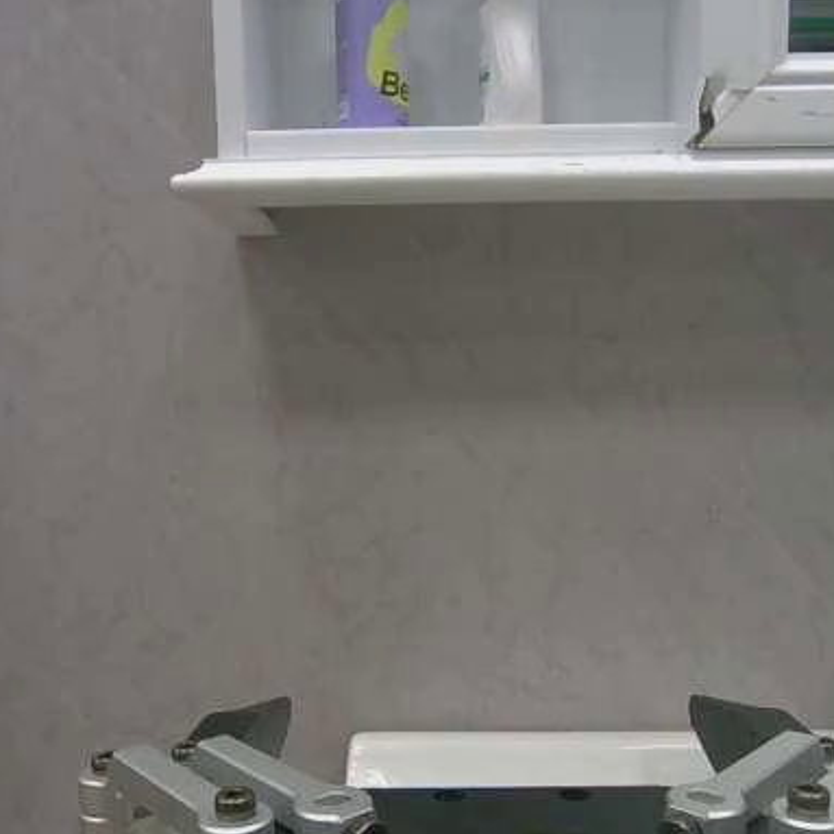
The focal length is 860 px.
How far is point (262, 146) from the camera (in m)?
0.494
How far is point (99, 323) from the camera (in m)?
0.623
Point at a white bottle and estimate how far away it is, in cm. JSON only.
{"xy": [512, 53], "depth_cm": 53.3}
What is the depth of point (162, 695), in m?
0.661
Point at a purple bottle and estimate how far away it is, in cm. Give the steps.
Position in the image: (369, 48)
Edge pixels: (338, 55), (403, 55)
Span in the image = 403 - 338 = 65 px
Real span: about 3.8 cm
Distance from the camera = focal length * real span / span in the image = 860 * 3.8 / 65 = 50.3 cm
